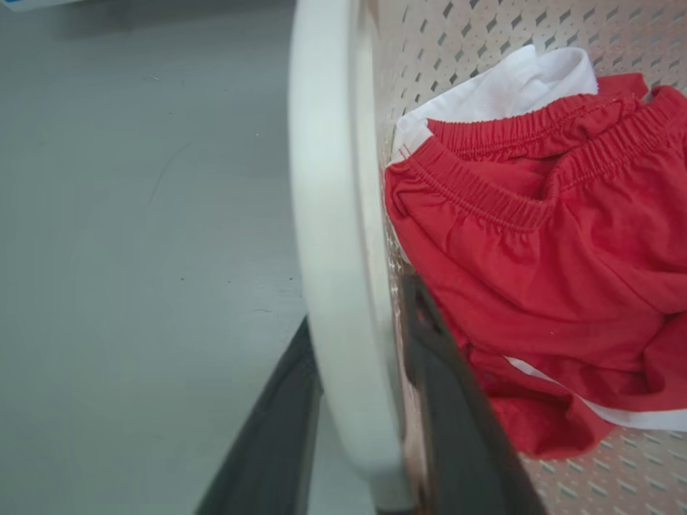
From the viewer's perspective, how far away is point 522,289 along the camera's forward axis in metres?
0.160

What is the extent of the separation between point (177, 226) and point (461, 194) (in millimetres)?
174

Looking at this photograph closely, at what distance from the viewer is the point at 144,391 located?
217 mm

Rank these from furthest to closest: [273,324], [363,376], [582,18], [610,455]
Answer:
[273,324]
[582,18]
[610,455]
[363,376]

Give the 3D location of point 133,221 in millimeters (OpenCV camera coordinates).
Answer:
(-132, -23, 229)

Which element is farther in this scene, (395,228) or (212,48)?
(212,48)

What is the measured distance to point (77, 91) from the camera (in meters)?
0.240

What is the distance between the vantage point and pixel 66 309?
0.735 ft

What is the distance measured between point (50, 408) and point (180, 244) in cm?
13.0

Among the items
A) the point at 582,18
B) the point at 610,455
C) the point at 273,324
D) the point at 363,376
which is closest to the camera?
the point at 363,376

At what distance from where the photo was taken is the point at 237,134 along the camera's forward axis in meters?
0.234

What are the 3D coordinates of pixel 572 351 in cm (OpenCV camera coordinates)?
(11.8, 4.9, 16.7)

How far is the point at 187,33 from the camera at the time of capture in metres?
0.242

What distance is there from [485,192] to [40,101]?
287 mm

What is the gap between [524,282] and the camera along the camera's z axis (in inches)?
6.30

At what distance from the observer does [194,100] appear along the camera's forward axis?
0.237 meters

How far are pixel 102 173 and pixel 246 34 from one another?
0.131 meters

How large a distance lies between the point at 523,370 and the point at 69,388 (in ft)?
0.882

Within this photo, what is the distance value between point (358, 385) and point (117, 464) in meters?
0.232

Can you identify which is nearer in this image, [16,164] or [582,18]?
[582,18]

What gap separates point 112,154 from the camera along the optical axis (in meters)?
0.234

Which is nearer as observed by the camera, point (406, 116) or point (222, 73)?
point (406, 116)

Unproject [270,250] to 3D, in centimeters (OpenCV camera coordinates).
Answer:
(-4.6, -0.4, 22.5)
